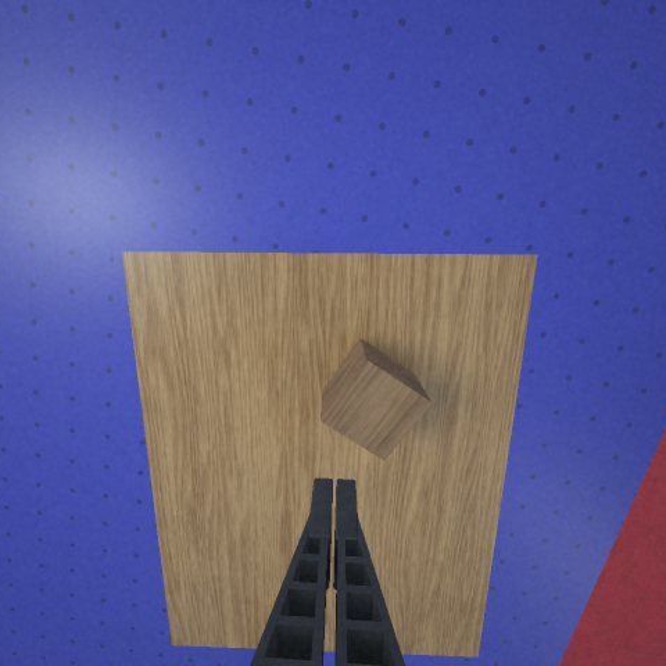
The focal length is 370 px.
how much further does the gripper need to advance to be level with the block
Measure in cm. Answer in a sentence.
The remaining forward travel before the fingers are even with the block is 13.8 cm.
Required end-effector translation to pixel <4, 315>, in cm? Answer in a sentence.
To bring the fingertips to pixel <4, 315>, the gripper must move 28.1 cm left, 2.2 cm up and 18.8 cm forward.
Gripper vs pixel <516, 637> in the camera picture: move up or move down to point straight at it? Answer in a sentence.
From the wrist cam's viewpoint, getting the tool on pixel <516, 637> means going down.
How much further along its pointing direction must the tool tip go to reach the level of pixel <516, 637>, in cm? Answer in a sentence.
The axial distance from the jaws to pixel <516, 637> is 20.3 cm.
